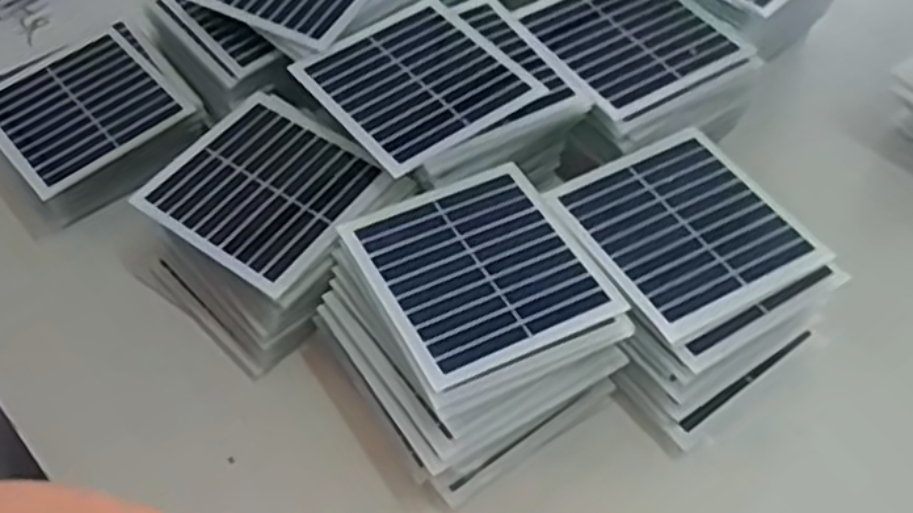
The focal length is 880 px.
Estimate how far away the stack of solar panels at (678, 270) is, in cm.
38.7
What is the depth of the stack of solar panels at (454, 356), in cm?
37.6
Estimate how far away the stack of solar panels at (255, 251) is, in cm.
41.4
